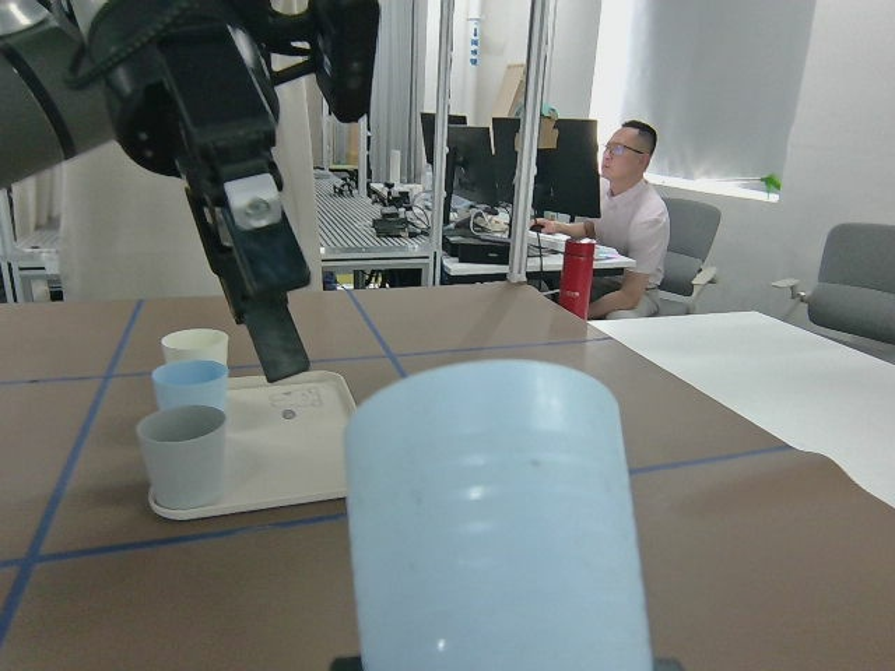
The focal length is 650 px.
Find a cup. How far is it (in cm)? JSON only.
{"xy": [182, 439], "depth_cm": 62.8}
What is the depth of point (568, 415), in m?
0.142
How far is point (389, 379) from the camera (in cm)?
92.8
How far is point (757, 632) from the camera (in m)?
0.490
